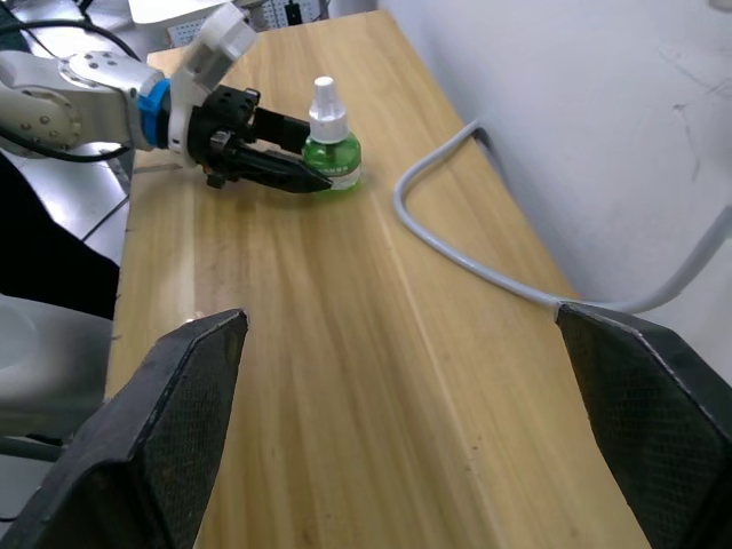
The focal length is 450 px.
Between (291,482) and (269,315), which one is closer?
(291,482)

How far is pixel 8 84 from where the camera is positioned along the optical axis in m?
0.287

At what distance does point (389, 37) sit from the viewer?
0.498 m

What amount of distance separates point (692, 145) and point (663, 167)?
0.020 m

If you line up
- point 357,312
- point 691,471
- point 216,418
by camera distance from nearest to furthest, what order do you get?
point 691,471, point 216,418, point 357,312

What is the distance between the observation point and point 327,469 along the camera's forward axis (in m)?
0.211

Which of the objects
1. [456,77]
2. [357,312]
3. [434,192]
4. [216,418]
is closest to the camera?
[216,418]

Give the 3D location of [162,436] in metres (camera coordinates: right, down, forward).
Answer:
(-0.029, 0.023, 0.063)

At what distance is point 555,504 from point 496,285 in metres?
0.125

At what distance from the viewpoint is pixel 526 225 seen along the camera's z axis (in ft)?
1.032

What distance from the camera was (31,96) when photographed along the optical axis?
29.0 centimetres

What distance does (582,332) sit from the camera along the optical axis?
0.303ft

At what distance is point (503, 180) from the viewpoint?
1.308 ft

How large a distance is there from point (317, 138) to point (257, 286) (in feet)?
0.385

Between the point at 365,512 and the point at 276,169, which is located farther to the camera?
the point at 276,169

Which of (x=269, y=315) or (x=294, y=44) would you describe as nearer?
(x=269, y=315)

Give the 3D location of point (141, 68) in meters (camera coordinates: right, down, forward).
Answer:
(-0.169, -0.153, 0.326)

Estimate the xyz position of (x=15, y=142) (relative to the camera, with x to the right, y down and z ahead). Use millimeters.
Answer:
(-241, -90, 298)

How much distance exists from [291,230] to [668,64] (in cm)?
23.4

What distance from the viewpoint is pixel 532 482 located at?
206 mm

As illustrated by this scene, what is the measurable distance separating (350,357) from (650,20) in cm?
23.1

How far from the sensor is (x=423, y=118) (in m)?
0.396

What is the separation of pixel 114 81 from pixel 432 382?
30.0cm
